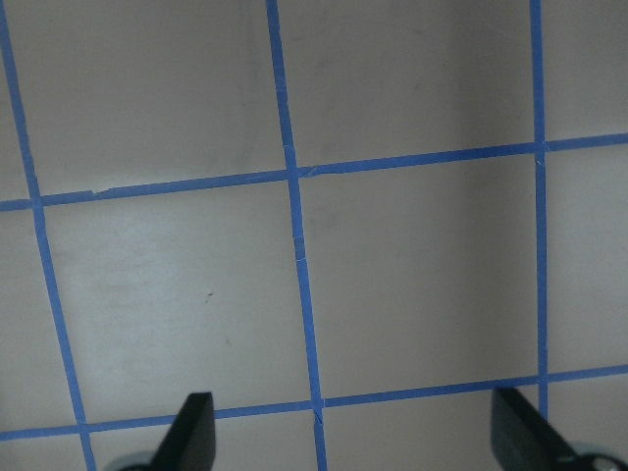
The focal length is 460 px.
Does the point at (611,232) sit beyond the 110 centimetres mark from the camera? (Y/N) N
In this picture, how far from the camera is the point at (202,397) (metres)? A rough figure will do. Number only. 0.14
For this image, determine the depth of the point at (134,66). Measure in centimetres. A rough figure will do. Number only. 42
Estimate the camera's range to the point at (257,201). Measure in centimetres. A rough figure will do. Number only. 44
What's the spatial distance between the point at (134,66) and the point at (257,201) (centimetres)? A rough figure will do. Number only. 16
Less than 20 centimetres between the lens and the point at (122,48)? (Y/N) N
